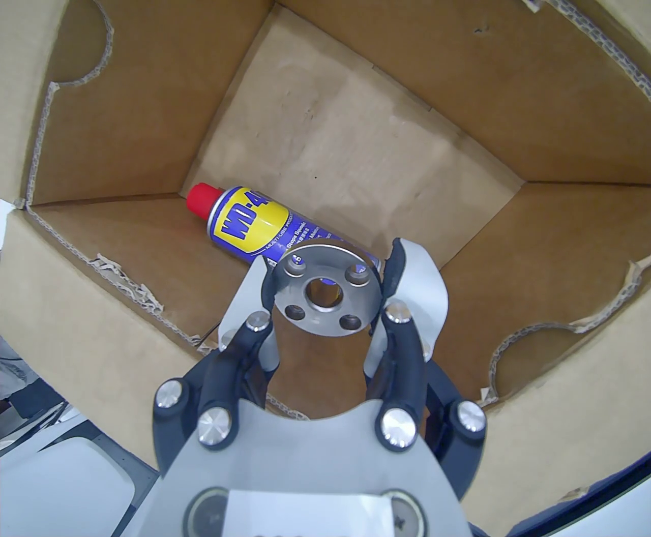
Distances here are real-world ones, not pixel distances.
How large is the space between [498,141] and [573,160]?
60mm

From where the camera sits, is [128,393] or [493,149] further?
[493,149]

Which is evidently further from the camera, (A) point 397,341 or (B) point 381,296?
(B) point 381,296

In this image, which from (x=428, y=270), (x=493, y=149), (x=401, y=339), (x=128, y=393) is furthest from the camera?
(x=493, y=149)

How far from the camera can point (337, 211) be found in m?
0.256

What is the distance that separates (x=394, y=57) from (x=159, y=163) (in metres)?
0.226

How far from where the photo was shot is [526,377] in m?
0.116

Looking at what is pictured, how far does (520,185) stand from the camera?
0.216 meters

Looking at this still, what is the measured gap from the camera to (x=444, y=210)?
0.774 feet

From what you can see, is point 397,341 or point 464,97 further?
point 464,97

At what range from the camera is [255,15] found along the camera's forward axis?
0.201 m

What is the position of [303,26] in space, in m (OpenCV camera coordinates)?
(-0.012, -0.216, 0.210)

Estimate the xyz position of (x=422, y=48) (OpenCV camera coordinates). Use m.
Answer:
(0.068, -0.136, 0.145)

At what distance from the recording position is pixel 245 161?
258 millimetres

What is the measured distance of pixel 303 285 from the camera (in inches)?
4.69

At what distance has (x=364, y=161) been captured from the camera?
0.237 metres

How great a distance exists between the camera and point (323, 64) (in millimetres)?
218

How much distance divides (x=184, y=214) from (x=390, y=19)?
0.796 feet

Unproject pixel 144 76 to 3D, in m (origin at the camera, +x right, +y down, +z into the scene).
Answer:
(-0.122, -0.130, 0.160)

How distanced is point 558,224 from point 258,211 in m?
0.225

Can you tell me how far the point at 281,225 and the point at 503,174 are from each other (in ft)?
0.696

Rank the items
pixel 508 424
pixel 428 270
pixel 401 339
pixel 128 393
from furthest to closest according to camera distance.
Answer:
pixel 128 393
pixel 508 424
pixel 428 270
pixel 401 339

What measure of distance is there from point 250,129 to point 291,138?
4.5cm
